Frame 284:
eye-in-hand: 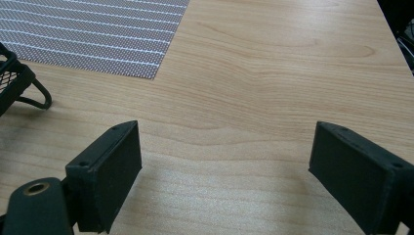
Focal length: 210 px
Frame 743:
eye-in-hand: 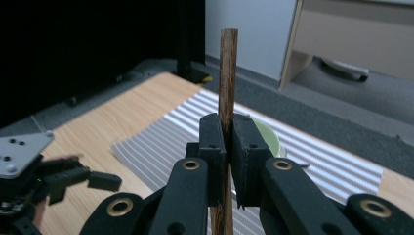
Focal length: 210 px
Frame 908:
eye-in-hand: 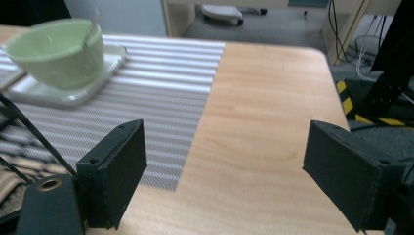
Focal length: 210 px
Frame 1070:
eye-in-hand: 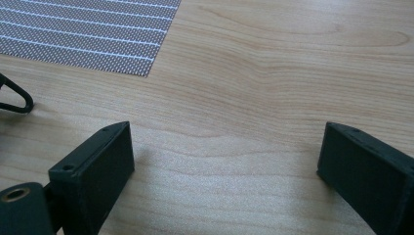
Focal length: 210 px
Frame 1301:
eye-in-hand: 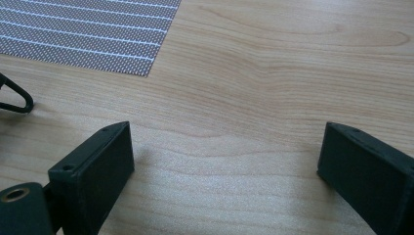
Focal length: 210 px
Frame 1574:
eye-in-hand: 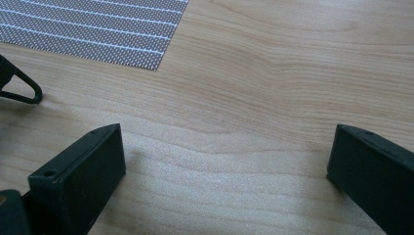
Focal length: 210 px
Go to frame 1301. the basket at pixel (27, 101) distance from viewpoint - 11.3cm
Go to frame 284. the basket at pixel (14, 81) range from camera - 9.9cm
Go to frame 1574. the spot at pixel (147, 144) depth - 10.4cm
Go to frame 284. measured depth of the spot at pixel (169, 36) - 16.6cm
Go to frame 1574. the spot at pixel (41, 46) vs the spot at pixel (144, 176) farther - the spot at pixel (41, 46)
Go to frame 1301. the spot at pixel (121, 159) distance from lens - 7.7cm
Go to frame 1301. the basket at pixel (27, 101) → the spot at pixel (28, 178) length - 4.1cm
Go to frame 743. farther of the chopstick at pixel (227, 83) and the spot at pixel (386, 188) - the spot at pixel (386, 188)
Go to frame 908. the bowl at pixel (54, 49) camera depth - 34.0cm
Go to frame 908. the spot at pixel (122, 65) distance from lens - 36.2cm
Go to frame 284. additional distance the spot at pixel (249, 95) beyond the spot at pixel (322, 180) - 4.8cm
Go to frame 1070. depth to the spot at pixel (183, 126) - 11.1cm
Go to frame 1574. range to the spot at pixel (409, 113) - 11.1cm
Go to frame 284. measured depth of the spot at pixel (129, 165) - 7.9cm
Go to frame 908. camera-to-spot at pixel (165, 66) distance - 35.5cm
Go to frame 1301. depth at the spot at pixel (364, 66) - 12.8cm
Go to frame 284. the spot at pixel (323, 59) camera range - 15.8cm
